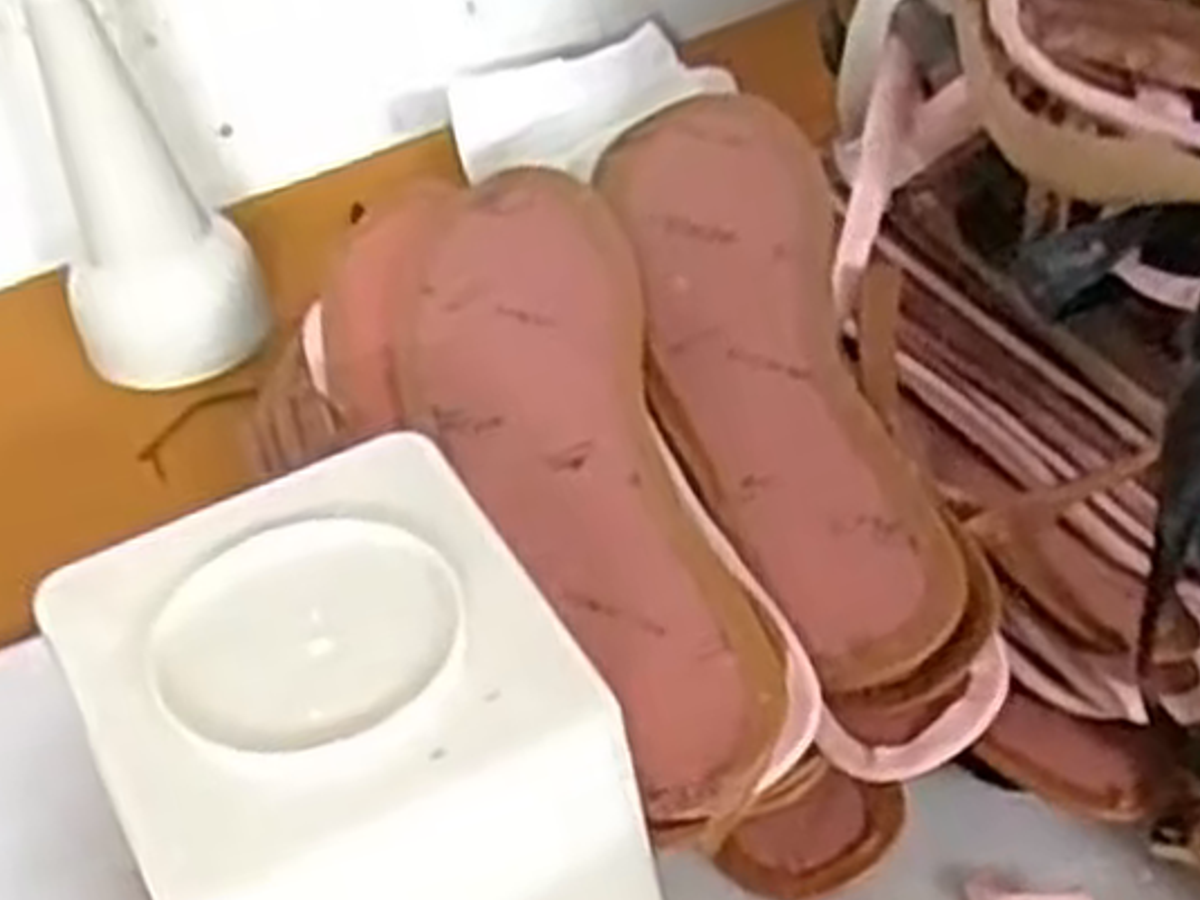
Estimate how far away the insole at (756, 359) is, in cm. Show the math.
Endpoints: (673, 106), (881, 687)
Actual span ≈ 17.5 cm
Apparent span = √((881 - 673)² + (687 - 106)²) = 617 px
Focal length ≈ 1710 px
Distance from the camera = focal length · actual span / apparent span = 1710 · 17.5 / 617 = 48.5 cm
